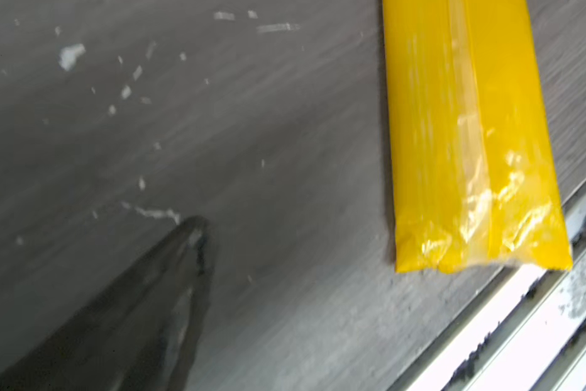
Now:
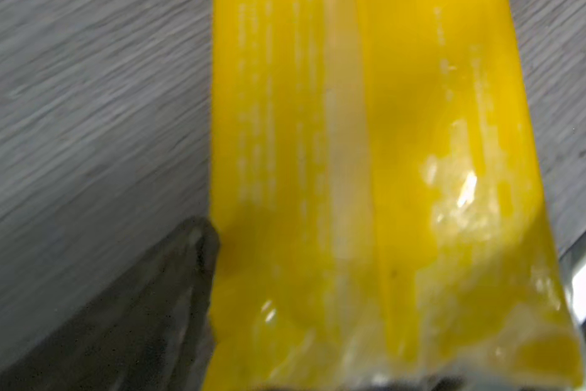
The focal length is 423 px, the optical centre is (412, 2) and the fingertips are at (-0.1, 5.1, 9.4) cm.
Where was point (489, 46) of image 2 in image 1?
[532, 98]
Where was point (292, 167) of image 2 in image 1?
[443, 153]
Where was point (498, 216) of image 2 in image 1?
[538, 182]
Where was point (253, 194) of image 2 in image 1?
[423, 166]
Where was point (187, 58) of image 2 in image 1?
[366, 93]
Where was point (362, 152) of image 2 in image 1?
[479, 147]
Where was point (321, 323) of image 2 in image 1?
[456, 232]
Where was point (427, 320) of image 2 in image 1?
[508, 229]
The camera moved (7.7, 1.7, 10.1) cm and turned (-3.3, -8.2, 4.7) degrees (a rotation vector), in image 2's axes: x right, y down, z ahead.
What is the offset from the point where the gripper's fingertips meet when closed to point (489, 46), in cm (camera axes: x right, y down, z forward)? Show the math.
Same point in image 1: (532, 98)
Lens distortion: small
Without the rotation = (532, 98) rotated by (3.3, 8.2, -4.7) degrees = (606, 64)
Disparity in x = 606 - 489 = 117 px
Pixels from centre = 606 - 412 = 194 px
Depth = (focal length * move right - pixels from centre * move ahead) / disparity = (423 * 7.7 - 194 * 10.1) / 117 = (3257.1 - 1959.4) / 117 = 1297.7 / 117 = 11.1 cm
Right of the camera = (x - centre x) * depth / focal length = (489 - 412) * 11.1 / 423 = 2.0 cm
Down from the camera = (y - centre y) * depth / focal length = (46 - 2) * 11.1 / 423 = 1.2 cm
Offset = (right, down, depth) - fingertips = (2.0, 1.2, 11.1) - (-0.1, 5.1, 9.4) = (2.1, -3.9, 1.7) cm
Would the fingertips close on that exact spot? no
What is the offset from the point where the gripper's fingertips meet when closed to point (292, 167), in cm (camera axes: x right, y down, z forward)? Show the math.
Same point in image 1: (443, 153)
Lens distortion: small
Without the rotation = (443, 153) rotated by (3.3, 8.2, -4.7) degrees = (515, 124)
Disparity in x = 515 - 292 = 223 px
Pixels from centre = 515 - 412 = 103 px
Depth = (focal length * move right - pixels from centre * move ahead) / disparity = (423 * 7.7 - 103 * 10.1) / 223 = (3257.1 - 1040.3) / 223 = 2216.8 / 223 = 9.9 cm
Right of the camera ≈ -2.8 cm
Down from the camera ≈ 3.7 cm
Offset = (right, down, depth) - fingertips = (-2.8, 3.7, 9.9) - (-0.1, 5.1, 9.4) = (-2.7, -1.4, 0.5) cm
Would the fingertips close on that exact spot? maybe
